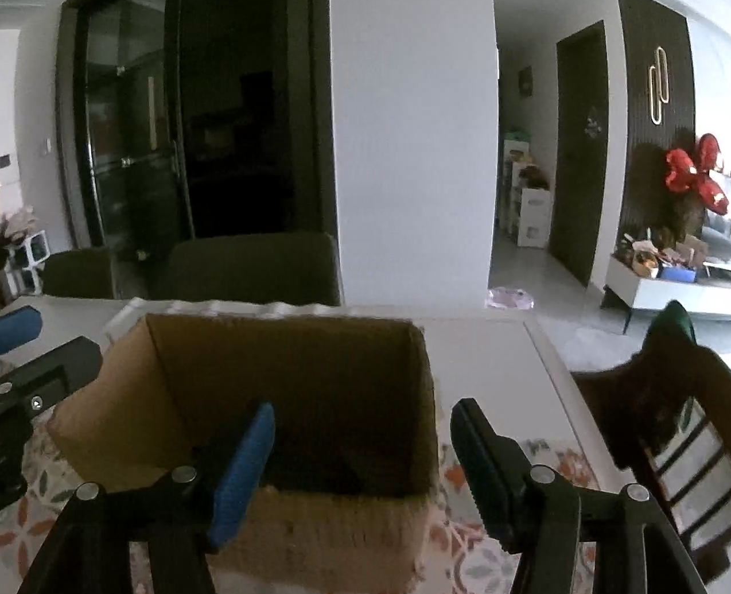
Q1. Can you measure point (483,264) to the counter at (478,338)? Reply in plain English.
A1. The straight-line distance between point (483,264) and the counter at (478,338) is 3.0 feet.

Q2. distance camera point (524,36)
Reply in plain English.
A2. The range from the camera to point (524,36) is 8.7 feet.

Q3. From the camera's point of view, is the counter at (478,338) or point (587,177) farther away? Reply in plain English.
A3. Of point (587,177) and the counter at (478,338), the camera is farther from point (587,177).

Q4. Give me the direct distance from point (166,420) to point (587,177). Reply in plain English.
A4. Point (587,177) lies at a distance from point (166,420) of about 9.9 feet.

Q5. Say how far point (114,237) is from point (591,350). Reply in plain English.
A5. The segment joining point (114,237) and point (591,350) has a length of 9.0 feet.

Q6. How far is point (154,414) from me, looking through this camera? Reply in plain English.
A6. Along the camera's viewing axis, point (154,414) is 0.9 feet out.

